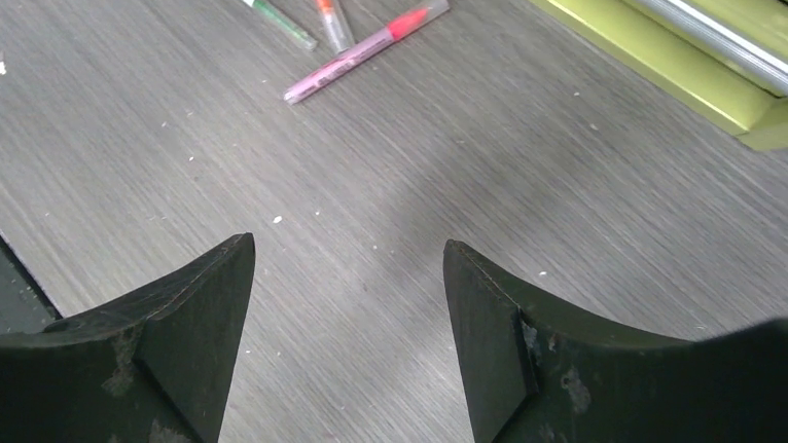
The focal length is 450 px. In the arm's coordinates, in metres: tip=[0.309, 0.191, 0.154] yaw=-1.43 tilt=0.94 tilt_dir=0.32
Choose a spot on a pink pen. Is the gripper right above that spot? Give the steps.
Pink pen: pixel (432, 8)
Spot straight below the gripper: (401, 231)
Gap right in the picture ≈ 0.020 m
Gap up in the picture ≈ 0.136 m
Picture right, in the arm's axes = (cos(yaw), sin(yaw)) = (cos(-1.43), sin(-1.43)) = (0.140, -0.990)
Picture up, in the arm's axes = (-sin(yaw), cos(yaw)) = (0.990, 0.140)
Move = gap right × picture right + gap up × picture up = 0.020 × (0.140, -0.990) + 0.136 × (0.990, 0.140) = (0.137, -0.001) m
New position = tip + move = (0.309, 0.191) + (0.137, -0.001) = (0.446, 0.190) m
Length of the move = √(0.137² + (-0.001)²) = 0.137 m
Lined up (within 0.02 m)? 0.137 ≥ 0.02, so no
